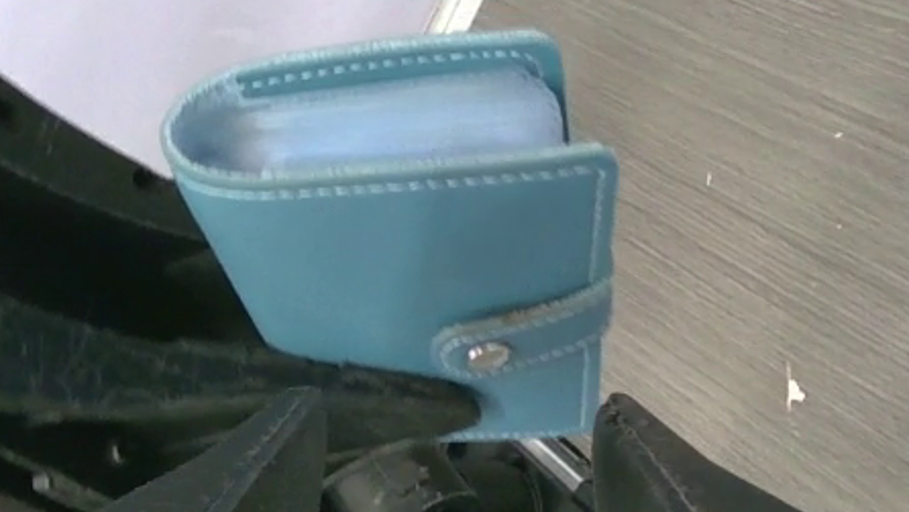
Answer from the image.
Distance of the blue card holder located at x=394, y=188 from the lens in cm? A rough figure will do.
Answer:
That's 15 cm.
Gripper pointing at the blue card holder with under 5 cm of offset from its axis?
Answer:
Yes
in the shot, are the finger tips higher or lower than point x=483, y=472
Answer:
The finger tips are higher in the shot.
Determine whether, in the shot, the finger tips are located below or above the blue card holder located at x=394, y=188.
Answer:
The finger tips appear below the blue card holder located at x=394, y=188 in the shot.
